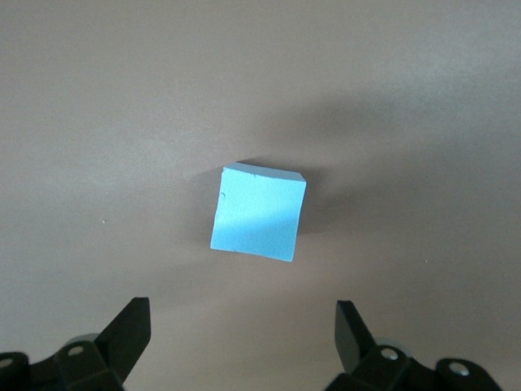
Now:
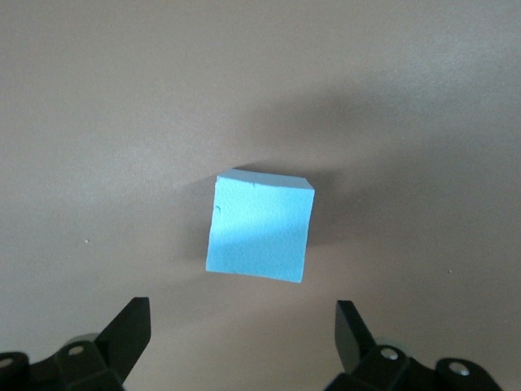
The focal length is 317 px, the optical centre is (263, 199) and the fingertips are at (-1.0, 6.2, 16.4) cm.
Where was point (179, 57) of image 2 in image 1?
[192, 61]
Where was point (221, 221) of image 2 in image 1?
[225, 206]
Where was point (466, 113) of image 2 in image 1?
[444, 121]
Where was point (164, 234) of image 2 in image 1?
[173, 217]
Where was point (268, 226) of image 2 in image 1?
[265, 211]
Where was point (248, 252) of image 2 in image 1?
[247, 234]
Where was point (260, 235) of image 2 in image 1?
[258, 219]
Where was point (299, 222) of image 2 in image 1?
[292, 209]
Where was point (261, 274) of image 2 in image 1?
[258, 253]
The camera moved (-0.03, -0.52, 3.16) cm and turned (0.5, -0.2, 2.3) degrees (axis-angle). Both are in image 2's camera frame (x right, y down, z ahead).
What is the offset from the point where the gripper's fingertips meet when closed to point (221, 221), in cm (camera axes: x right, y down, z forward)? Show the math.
Same point in image 1: (225, 206)
Lens distortion: small
With the camera's turn undone = (225, 206) rotated by (-0.5, 0.2, -2.3) degrees = (226, 210)
Parallax in y = 210 − 221 = -11 px
Pixels from centre = 210 − 199 = 11 px
Depth = (focal length × move down − pixels from centre × move ahead) ÷ parallax = (317 × (-0.52) − 11 × 3.16) ÷ (-11) = (-164.84 − 34.76) ÷ (-11) = -199.6 ÷ (-11) = 18.1 cm
Right of the camera = (x − centre x) × depth ÷ focal length = (221 − 263) × 18.1 ÷ 317 = -2.4 cm
Down from the camera = (y − centre y) × depth ÷ focal length = (221 − 199) × 18.1 ÷ 317 = 1.3 cm
From the fingertips = (right, down, depth) − fingertips = (-2.4, 1.3, 18.1) − (-1.0, 6.2, 16.4) = (-1.4, -4.9, 1.7) cm
Between the fingers? no
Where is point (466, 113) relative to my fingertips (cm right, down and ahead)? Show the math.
Same point in image 1: (444, 121)
Lens distortion: small
With the camera's turn undone = (444, 121) rotated by (-0.5, 0.2, -2.3) degrees = (442, 117)
Parallax in x = 442 − 466 = -24 px
Pixels from centre = 442 − 263 = 179 px
Depth = (focal length × move right − pixels from centre × move ahead) ÷ parallax = (317 × (-0.03) − 179 × 3.16) ÷ (-24) = (-9.51 − 565.64) ÷ (-24) = -575.15 ÷ (-24) = 24.0 cm
Right of the camera ≈ 15.6 cm
Down from the camera ≈ -6.6 cm
From the fingertips = (right, down, depth) − fingertips = (15.6, -6.6, 24.0) − (-1.0, 6.2, 16.4) = (16.6, -12.8, 7.6) cm
Between the fingers? no
